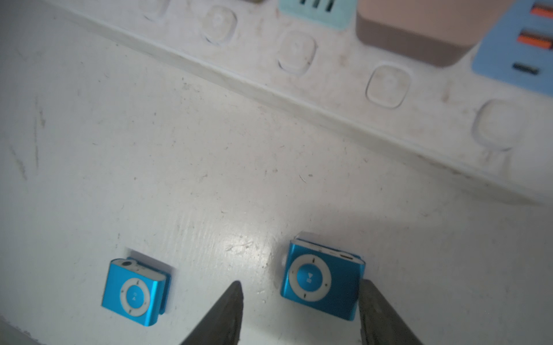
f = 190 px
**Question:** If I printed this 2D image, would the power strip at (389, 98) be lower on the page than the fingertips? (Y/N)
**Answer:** N

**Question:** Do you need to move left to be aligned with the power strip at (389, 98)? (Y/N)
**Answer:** N

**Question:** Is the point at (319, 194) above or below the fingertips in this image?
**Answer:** above

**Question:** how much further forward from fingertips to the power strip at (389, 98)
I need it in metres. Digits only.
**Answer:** 0.022

